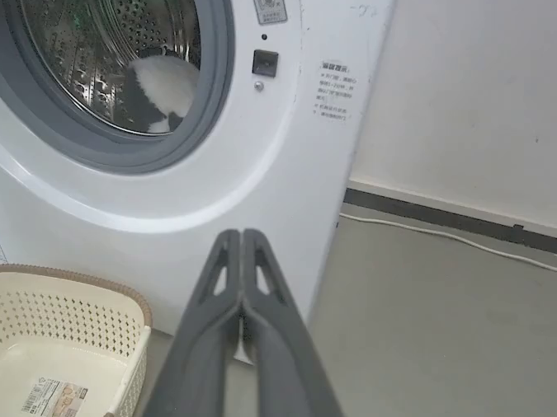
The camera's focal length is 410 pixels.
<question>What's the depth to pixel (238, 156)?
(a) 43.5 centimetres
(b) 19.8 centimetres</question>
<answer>(a)</answer>
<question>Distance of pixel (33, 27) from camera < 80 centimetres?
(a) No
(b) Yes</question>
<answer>(b)</answer>
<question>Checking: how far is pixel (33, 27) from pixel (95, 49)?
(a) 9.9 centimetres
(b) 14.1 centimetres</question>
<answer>(b)</answer>
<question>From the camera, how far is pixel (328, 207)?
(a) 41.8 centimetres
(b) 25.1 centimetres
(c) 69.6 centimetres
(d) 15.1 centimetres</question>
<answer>(a)</answer>
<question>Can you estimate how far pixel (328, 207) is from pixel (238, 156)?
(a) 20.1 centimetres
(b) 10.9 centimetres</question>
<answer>(b)</answer>
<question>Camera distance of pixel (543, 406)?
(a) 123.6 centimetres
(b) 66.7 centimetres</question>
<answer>(b)</answer>
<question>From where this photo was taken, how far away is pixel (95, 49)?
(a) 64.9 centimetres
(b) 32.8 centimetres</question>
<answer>(a)</answer>
